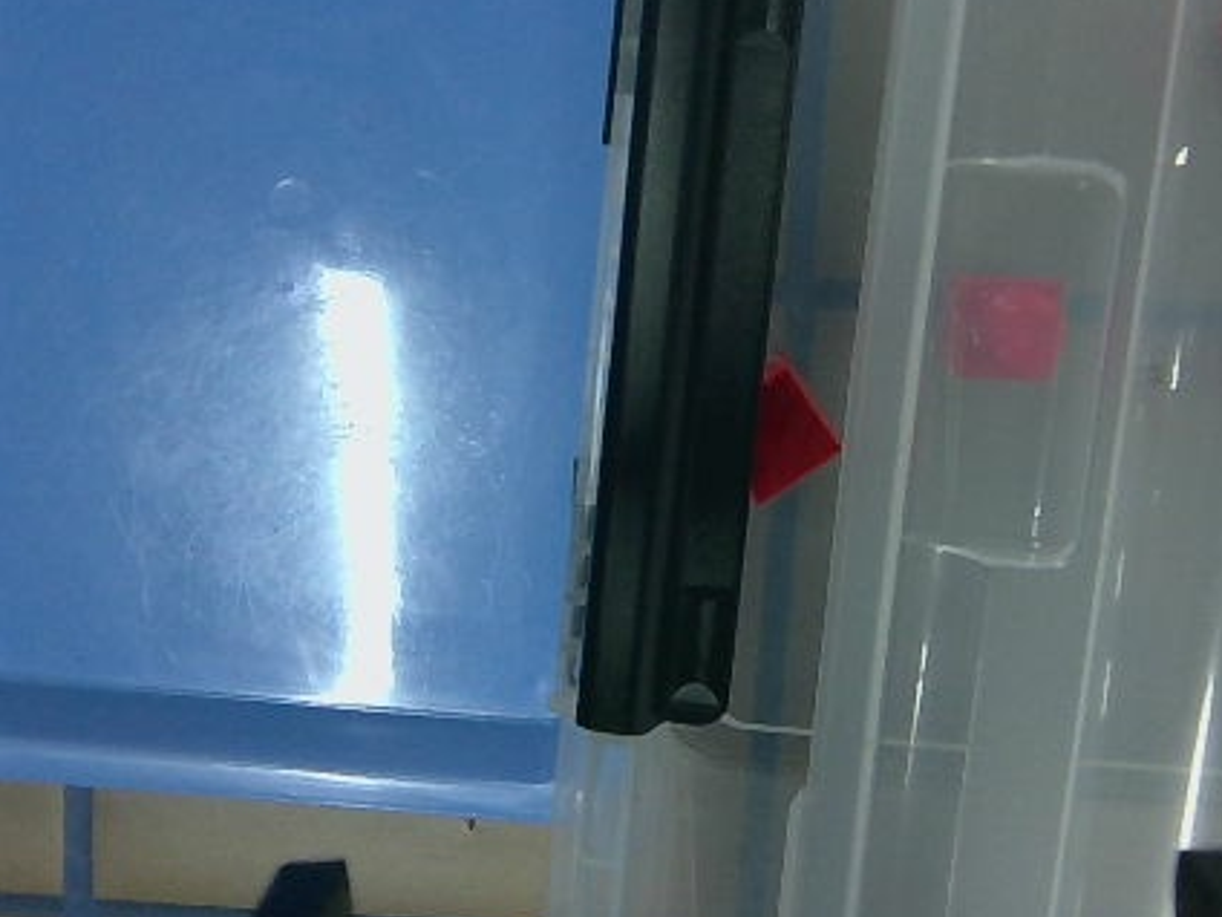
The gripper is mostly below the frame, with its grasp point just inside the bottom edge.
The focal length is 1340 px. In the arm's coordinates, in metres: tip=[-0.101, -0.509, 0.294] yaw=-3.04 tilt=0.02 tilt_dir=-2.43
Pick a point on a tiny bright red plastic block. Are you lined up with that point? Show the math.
Tiny bright red plastic block: at (799, 442)
Where the gripper would land: (704, 618)
Offset right in the image ≈ 0.033 m
Offset up in the image ≈ 0.022 m
Image right, in the arm's axes = (cos(yaw), sin(yaw)) = (cos(-3.04), sin(-3.04)) = (-0.995, -0.101)
Image up, in the arm's axes = (-sin(yaw), cos(yaw)) = (0.101, -0.995)
Move = offset right * image right + offset up * image up = 0.033 * (-0.995, -0.101) + 0.022 * (0.101, -0.995) = (-0.031, -0.025) m
New position = tip + move = (-0.101, -0.509) + (-0.031, -0.025) = (-0.132, -0.534) m
Distance to move = sqrt((-0.031)^2 + (-0.025)^2) = 0.040 m
Lined up (within 0.02 m)? 0.040 >= 0.02, so no
